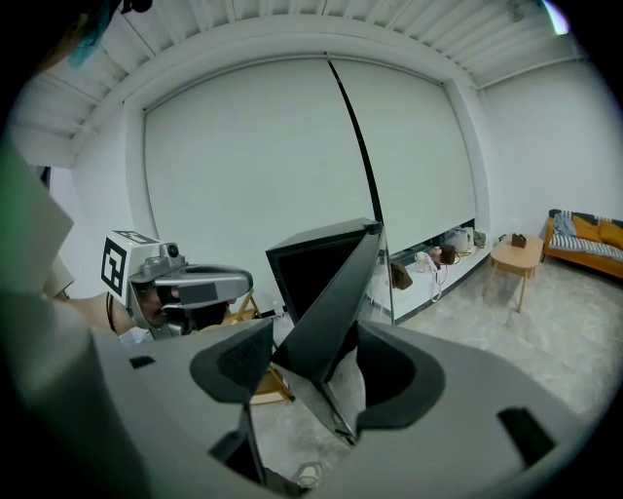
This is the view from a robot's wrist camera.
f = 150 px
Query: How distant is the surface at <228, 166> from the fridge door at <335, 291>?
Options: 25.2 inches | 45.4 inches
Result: 45.4 inches
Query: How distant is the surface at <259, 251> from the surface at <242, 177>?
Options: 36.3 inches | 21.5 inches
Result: 21.5 inches
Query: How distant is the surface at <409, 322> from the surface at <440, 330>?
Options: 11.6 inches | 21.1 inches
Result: 11.6 inches
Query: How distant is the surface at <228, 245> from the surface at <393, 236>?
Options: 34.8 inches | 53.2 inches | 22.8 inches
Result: 53.2 inches
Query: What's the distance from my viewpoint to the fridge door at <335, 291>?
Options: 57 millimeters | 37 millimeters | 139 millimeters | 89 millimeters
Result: 139 millimeters
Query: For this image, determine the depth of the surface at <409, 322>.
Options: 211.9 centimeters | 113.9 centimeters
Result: 113.9 centimeters
